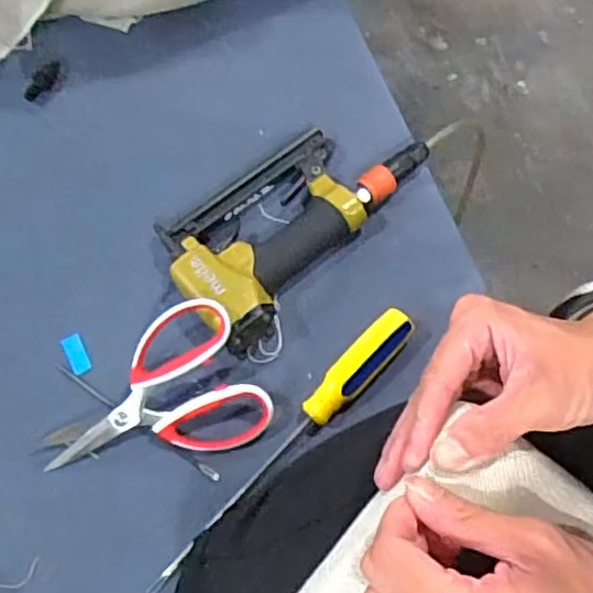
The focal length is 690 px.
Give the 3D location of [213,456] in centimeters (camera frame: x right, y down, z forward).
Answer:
(-6.6, 12.8, 54.9)

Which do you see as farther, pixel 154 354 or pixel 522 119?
pixel 522 119

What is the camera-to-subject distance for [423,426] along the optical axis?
0.33m

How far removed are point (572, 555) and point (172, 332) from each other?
0.39 m

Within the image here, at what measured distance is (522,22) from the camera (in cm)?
165.6

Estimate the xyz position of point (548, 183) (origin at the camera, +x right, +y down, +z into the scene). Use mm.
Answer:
(541, -243, 1473)

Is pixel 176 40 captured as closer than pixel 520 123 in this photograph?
Yes

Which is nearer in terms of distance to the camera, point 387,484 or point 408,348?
point 387,484

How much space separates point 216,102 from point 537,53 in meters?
1.19

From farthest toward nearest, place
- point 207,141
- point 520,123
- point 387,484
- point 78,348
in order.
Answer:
point 520,123, point 207,141, point 78,348, point 387,484

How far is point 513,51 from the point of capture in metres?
1.63

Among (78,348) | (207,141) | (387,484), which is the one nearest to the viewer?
(387,484)

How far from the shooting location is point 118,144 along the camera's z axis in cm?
66.0

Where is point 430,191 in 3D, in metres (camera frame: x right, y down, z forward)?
(0.125, -0.097, 0.639)

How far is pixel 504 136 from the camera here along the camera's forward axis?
1.51m

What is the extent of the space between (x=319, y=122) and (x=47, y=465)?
393 mm

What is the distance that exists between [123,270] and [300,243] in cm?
16.1

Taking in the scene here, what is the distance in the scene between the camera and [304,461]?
1.752 ft

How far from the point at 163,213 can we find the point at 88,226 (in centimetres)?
7.0

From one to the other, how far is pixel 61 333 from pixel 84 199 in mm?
129

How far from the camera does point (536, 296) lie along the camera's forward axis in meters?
1.41

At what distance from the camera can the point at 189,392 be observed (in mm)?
572

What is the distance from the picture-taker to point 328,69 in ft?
2.28
